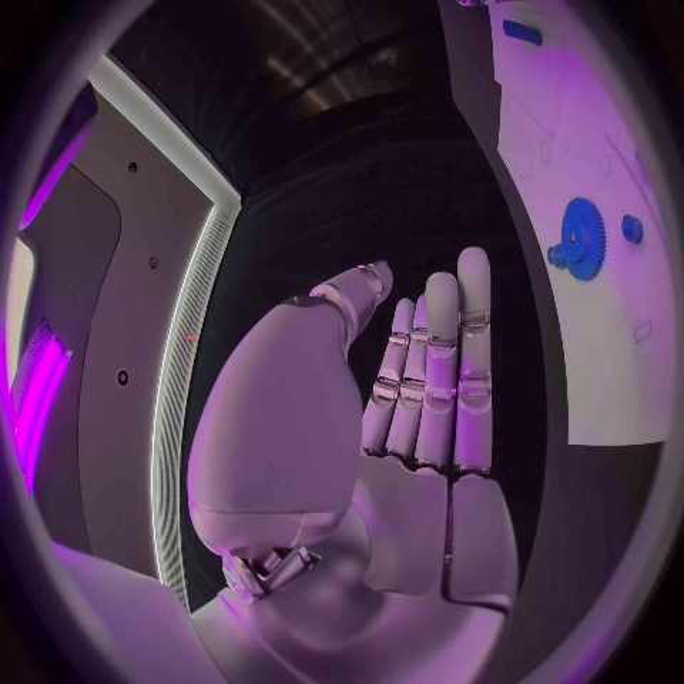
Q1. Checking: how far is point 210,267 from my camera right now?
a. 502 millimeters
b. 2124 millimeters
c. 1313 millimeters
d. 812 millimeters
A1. c

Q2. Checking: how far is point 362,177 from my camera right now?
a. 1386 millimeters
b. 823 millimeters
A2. b

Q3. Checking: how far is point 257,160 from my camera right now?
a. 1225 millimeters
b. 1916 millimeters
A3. a

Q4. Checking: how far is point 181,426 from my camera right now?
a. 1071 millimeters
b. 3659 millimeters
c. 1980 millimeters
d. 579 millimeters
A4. a

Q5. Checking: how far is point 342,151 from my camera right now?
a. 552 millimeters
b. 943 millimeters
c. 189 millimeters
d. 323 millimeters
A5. b

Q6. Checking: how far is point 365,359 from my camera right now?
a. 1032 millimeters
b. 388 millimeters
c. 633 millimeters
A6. c

